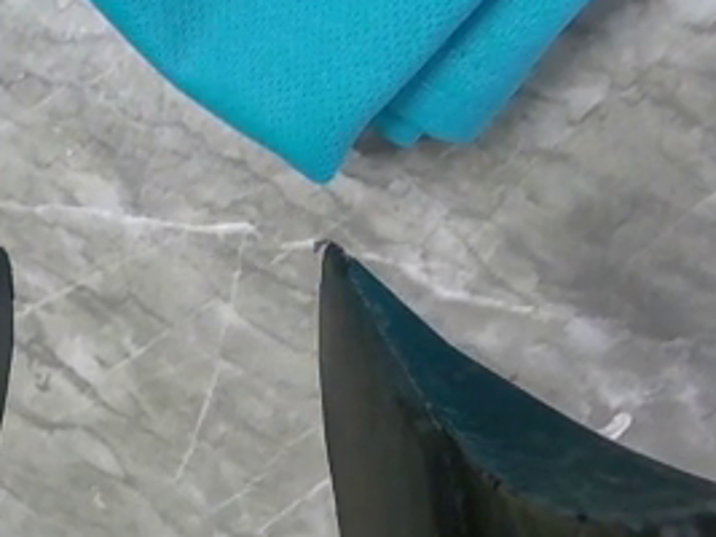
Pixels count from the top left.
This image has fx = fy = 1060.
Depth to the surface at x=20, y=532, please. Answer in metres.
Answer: Looks like 0.279 m.
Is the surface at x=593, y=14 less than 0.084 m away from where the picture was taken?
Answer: No.
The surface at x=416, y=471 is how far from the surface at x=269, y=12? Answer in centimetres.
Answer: Around 12.0 cm, point to point.
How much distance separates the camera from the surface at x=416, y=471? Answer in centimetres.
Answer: Close to 8.3 cm.
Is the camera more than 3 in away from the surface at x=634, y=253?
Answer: Yes.
